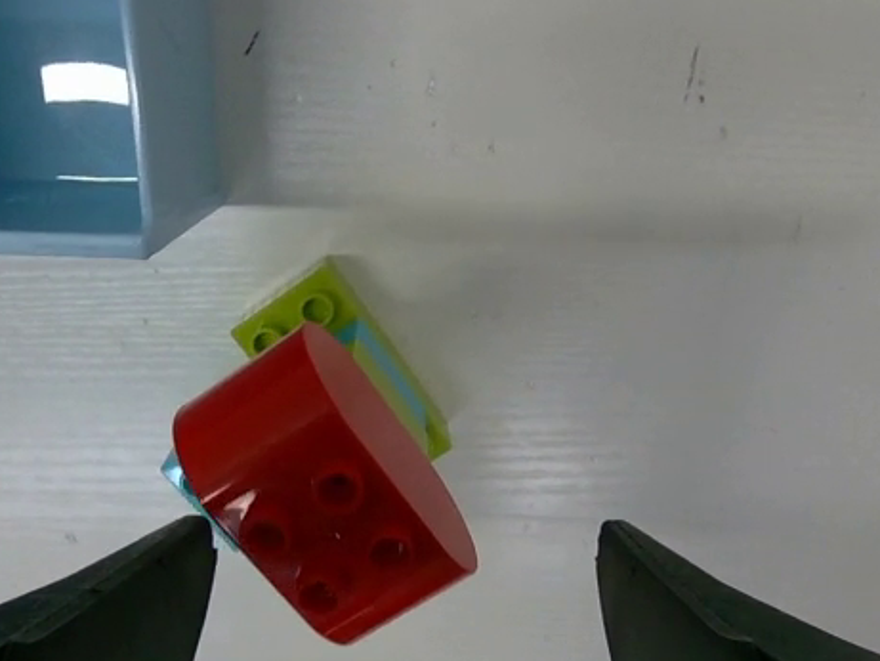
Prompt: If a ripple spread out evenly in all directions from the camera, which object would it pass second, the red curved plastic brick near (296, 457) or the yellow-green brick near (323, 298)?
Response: The yellow-green brick

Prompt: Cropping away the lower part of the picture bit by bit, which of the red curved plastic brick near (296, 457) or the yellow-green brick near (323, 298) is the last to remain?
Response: The yellow-green brick

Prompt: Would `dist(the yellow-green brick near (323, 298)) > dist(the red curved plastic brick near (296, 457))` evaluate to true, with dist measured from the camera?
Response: Yes

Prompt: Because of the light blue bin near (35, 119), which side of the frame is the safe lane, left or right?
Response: Right

